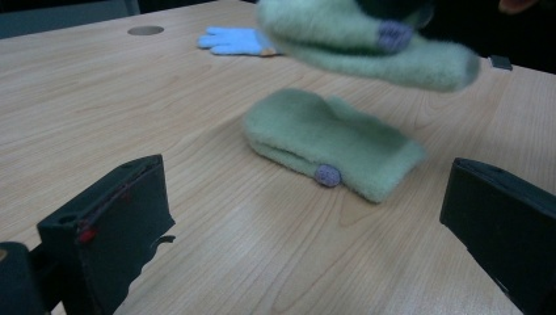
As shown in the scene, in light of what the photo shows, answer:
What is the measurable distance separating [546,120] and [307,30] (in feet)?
0.871

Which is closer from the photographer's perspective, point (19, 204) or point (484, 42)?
point (19, 204)

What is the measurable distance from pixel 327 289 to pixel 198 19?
474 millimetres

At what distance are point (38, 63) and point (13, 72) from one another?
28 millimetres

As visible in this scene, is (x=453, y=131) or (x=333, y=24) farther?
(x=453, y=131)

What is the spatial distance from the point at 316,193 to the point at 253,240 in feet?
0.166

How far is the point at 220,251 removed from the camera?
141mm

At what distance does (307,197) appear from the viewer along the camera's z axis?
0.565 ft

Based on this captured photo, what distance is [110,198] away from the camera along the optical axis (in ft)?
0.205

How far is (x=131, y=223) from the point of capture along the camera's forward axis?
0.068 meters

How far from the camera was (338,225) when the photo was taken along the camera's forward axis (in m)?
0.157

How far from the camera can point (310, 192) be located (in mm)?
176

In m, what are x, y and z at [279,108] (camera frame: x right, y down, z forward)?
(0.001, -0.034, 0.199)

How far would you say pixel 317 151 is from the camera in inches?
6.97

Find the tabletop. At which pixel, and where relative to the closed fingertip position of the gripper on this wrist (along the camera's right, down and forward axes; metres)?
[99, 92], offset (-0.175, -0.068, 0.148)

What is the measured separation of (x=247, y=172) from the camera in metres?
0.187

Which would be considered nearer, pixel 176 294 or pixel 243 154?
pixel 176 294

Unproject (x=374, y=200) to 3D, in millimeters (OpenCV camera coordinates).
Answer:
(56, 25, 165)
